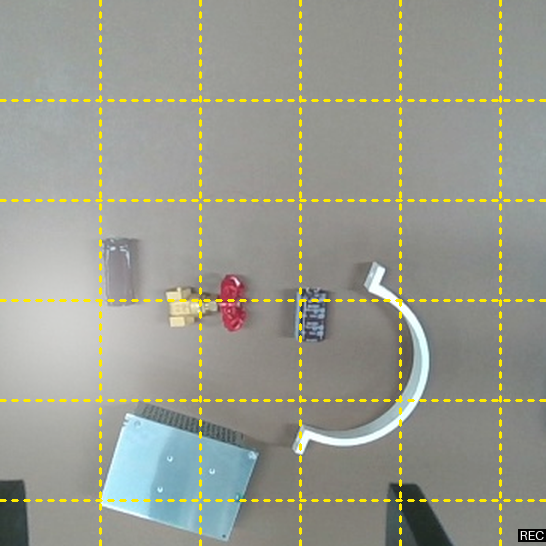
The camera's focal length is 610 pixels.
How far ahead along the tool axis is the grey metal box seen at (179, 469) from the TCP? 0.403 m
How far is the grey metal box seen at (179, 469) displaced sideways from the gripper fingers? left: 0.053 m
